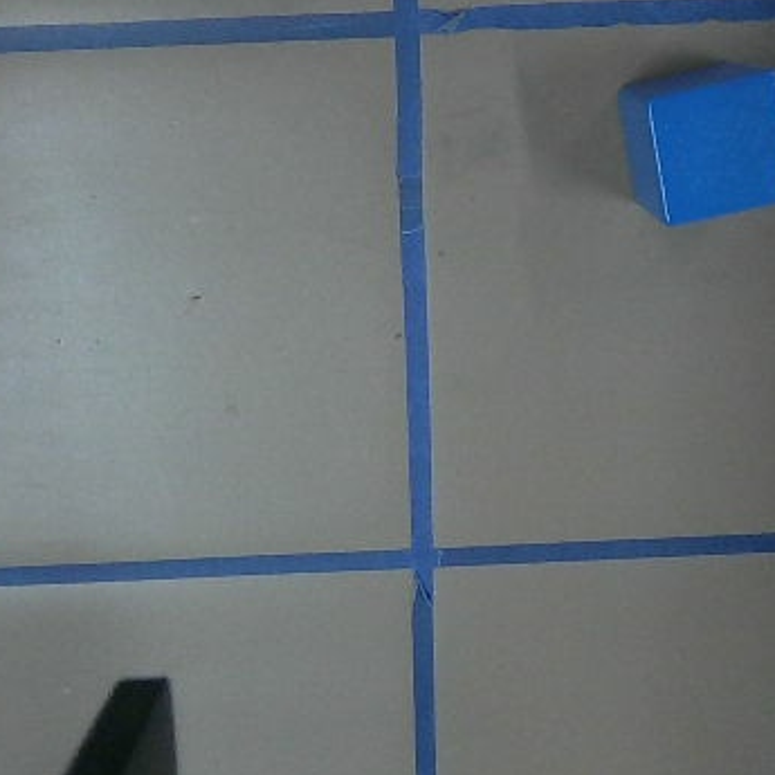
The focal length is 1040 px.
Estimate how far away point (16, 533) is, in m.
0.476
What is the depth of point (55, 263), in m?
0.440
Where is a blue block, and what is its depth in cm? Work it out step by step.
Position in the image: (704, 129)
Opposite edges: (693, 72), (723, 213)
Span in the image = √((723 − 693)² + (213 − 72)²) = 144 px
Physical span ≈ 5.4 cm
Depth = focal length × physical span ÷ span in the image = 1040 × 5.4 ÷ 144 = 39.0 cm
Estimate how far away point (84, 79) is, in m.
0.419
